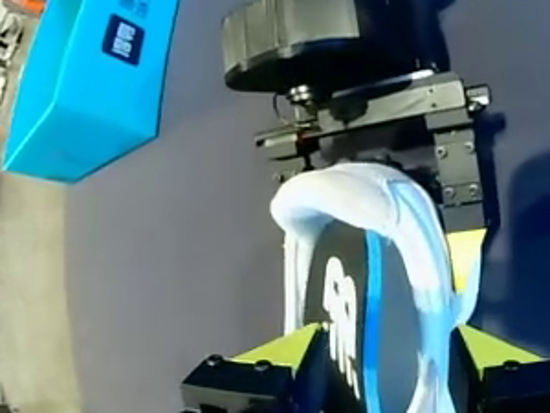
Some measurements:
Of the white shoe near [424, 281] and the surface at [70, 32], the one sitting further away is the surface at [70, 32].
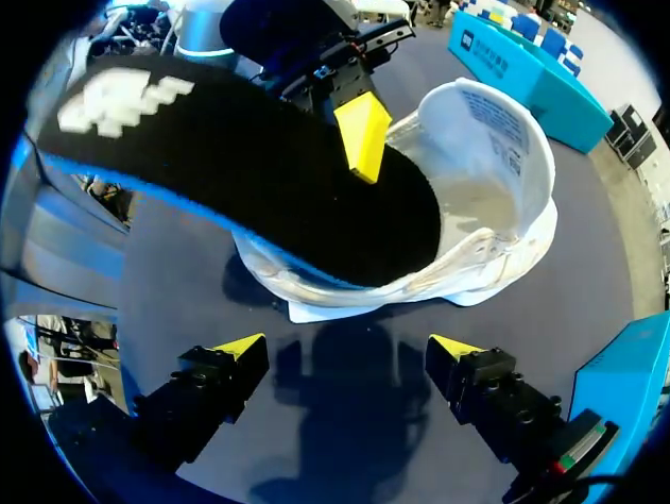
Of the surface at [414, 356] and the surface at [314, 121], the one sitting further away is the surface at [414, 356].
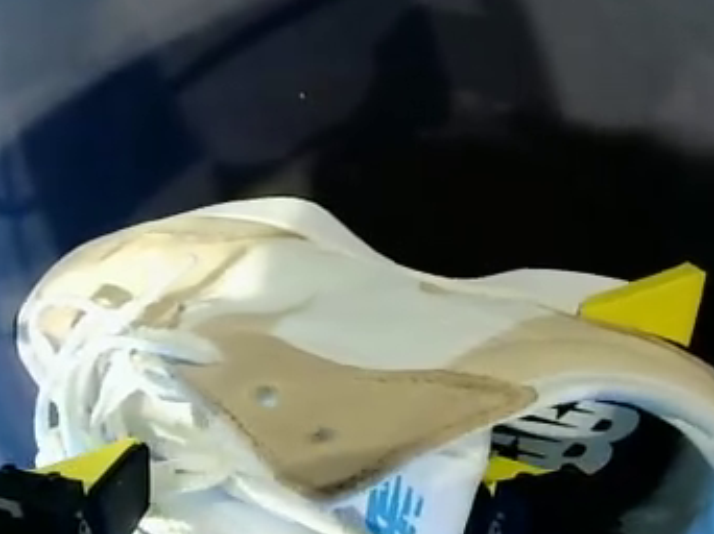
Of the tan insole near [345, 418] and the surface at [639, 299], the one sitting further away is the surface at [639, 299].
